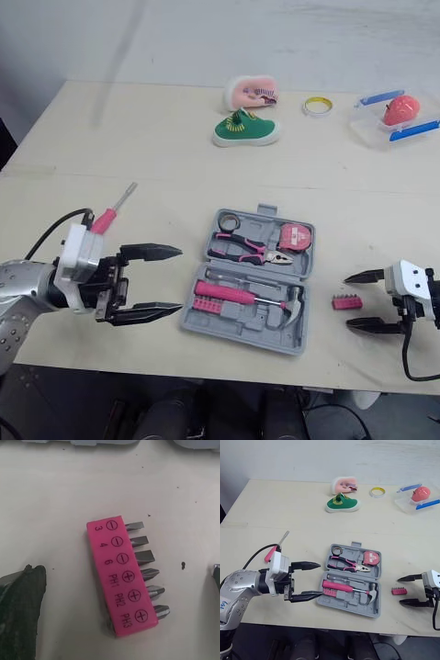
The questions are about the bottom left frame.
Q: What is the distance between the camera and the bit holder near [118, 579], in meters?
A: 0.089 m
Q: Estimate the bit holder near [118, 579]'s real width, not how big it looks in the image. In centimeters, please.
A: 1.5 cm
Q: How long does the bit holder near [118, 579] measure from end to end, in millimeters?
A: 46 mm
